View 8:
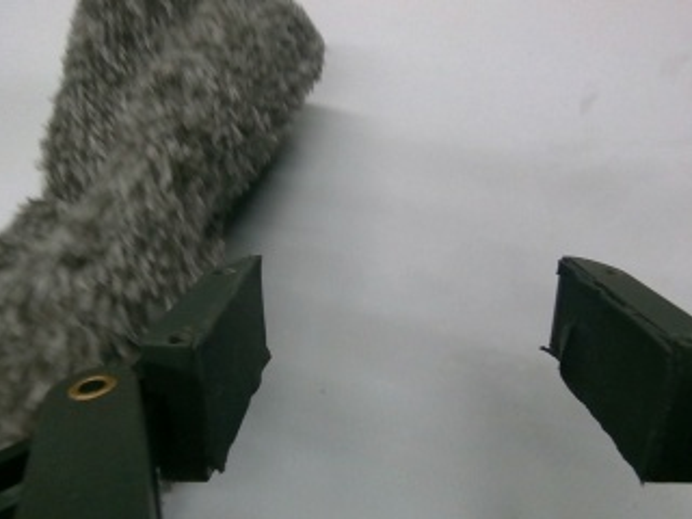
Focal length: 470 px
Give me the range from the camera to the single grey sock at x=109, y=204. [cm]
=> 10.8 cm
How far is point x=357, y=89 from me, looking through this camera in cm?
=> 18.3 cm
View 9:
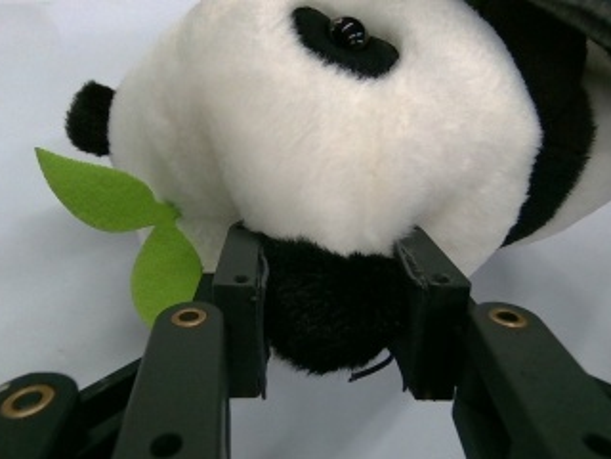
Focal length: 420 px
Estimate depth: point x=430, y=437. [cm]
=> 16.0 cm
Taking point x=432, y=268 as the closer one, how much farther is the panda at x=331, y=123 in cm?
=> 2.4 cm
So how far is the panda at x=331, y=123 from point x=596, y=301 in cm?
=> 22.9 cm
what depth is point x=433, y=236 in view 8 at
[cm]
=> 14.9 cm
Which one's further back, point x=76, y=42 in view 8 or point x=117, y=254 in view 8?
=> Point x=76, y=42 in view 8
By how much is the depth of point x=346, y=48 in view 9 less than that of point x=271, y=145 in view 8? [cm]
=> 3.2 cm
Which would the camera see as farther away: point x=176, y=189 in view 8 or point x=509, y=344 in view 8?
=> Point x=509, y=344 in view 8
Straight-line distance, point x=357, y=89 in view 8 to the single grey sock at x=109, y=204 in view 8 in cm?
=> 10.9 cm
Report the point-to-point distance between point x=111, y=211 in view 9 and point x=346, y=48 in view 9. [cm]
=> 7.3 cm
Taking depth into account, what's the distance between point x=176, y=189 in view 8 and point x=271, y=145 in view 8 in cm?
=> 4.5 cm
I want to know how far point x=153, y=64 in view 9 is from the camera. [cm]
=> 10.1 cm
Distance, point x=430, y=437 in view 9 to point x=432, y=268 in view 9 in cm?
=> 11.1 cm
